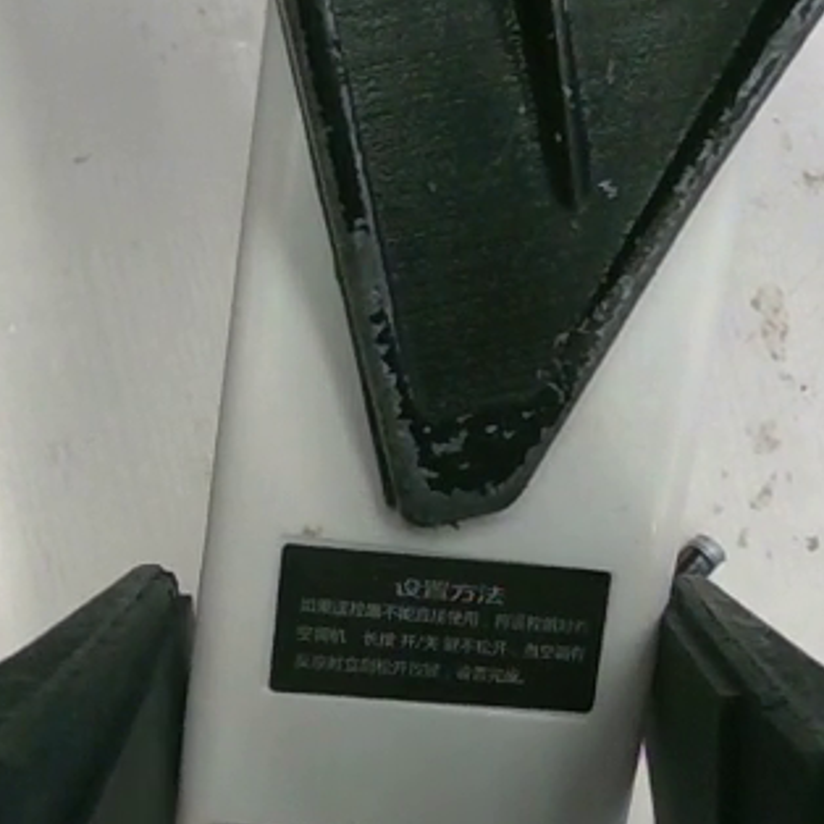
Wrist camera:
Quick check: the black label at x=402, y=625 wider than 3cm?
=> No.
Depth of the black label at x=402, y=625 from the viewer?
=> 12.5cm.
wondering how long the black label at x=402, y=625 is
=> 3.6cm.
